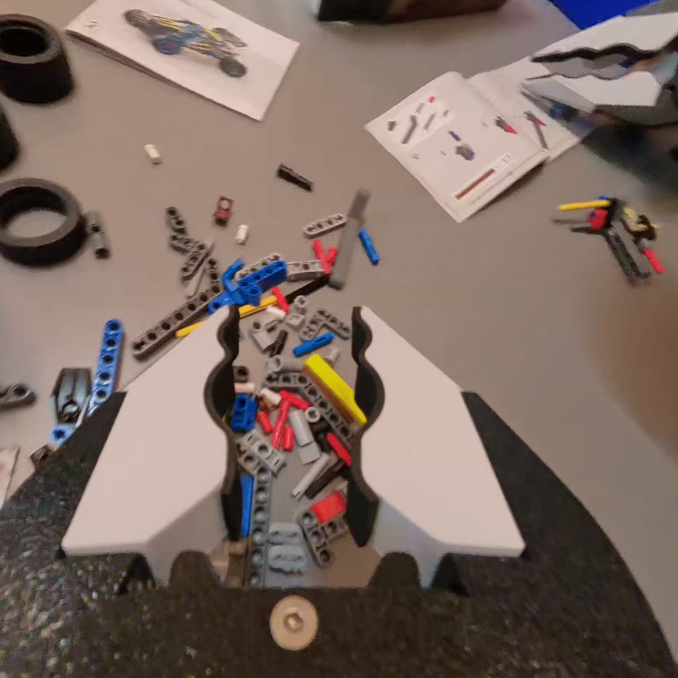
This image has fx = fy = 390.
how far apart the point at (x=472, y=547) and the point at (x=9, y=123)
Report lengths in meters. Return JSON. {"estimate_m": 0.270}
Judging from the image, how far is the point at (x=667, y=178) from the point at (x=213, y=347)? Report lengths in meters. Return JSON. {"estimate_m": 0.498}
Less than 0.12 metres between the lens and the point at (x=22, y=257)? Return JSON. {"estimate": false}
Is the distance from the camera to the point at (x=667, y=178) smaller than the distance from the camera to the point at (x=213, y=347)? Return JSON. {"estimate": false}
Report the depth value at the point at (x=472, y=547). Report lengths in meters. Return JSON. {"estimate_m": 0.064}
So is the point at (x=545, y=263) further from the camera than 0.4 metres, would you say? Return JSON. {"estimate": false}
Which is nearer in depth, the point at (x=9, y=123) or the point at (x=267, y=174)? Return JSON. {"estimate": "point at (x=9, y=123)"}
